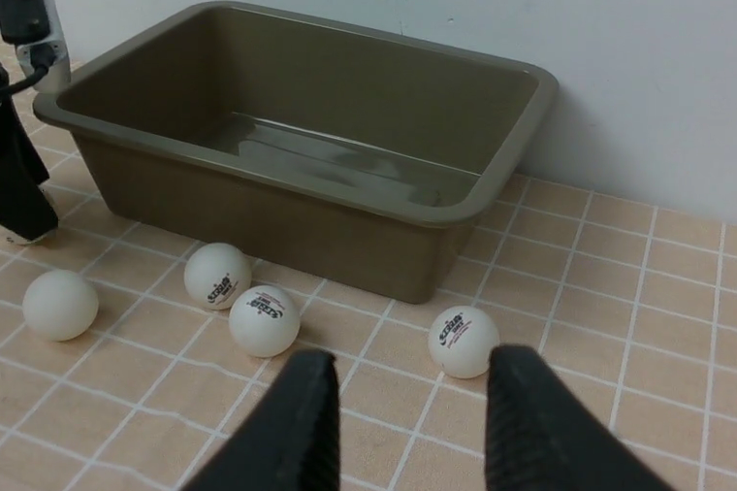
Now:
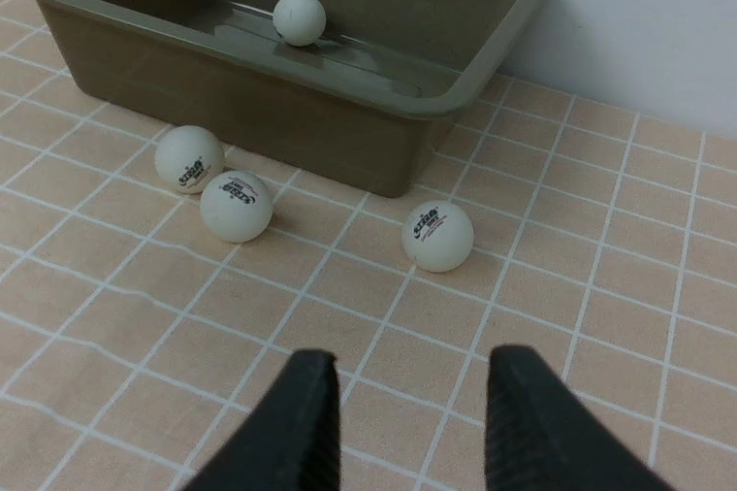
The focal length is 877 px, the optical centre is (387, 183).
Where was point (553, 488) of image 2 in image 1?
on the gripper
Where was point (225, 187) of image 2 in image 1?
[253, 303]
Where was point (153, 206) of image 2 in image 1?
[184, 324]
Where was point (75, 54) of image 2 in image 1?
[106, 179]
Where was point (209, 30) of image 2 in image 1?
[234, 148]
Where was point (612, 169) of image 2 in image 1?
[634, 264]
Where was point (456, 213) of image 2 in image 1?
[480, 318]
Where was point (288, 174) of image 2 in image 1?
[314, 284]
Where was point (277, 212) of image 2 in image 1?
[305, 325]
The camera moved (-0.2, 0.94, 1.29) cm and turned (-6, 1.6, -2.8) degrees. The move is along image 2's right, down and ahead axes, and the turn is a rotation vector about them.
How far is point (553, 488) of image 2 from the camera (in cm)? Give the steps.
Match in image 1: it moves with the camera, so can't triangulate
Estimated depth ≈ 8.1 cm
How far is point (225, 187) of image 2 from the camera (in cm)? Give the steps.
Match in image 1: (253, 303)
Lens distortion: small
With the camera's turn undone = (253, 303) rotated by (6, -1.6, 2.8) degrees = (226, 204)
Shift in y = 204 − 187 = 17 px
Pixels from centre = 204 − 183 = 21 px
Depth = (focal length × move down − pixels from centre × move ahead) / shift = (877 × 0.94 − 21 × 1.29) / 17 = (824.38 − 27.09) / 17 = 797.29 / 17 = 46.9 cm
